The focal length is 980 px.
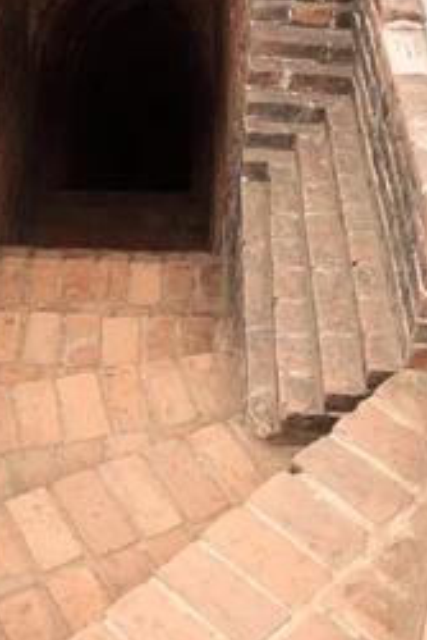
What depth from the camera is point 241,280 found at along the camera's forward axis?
410 centimetres

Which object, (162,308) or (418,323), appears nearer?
(418,323)

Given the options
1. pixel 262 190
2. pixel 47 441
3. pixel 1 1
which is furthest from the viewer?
pixel 1 1

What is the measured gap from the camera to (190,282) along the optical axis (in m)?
4.68

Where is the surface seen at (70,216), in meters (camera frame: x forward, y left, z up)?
(7.67, 1.14, 0.82)

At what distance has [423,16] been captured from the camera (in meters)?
3.73

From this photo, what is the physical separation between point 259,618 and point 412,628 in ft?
1.19

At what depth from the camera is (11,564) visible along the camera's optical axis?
289cm

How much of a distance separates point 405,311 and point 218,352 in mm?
1057

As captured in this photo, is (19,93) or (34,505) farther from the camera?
(19,93)

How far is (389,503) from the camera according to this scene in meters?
2.70

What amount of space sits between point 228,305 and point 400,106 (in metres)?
1.44

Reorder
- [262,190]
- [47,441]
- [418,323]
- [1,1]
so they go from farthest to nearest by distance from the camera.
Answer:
[1,1], [262,190], [47,441], [418,323]

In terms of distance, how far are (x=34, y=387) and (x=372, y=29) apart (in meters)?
1.91

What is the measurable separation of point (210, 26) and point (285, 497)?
488 centimetres

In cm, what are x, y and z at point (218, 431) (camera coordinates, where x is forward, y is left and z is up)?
(346, -1, -39)

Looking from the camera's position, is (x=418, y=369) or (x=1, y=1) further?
(x=1, y=1)

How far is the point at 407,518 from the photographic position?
267cm

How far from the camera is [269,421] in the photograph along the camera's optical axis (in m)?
3.41

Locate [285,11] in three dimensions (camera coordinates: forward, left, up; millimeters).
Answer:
(4248, -302, 1323)

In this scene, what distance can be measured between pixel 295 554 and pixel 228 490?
675 millimetres

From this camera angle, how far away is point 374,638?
2.40m

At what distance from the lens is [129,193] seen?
8557 millimetres
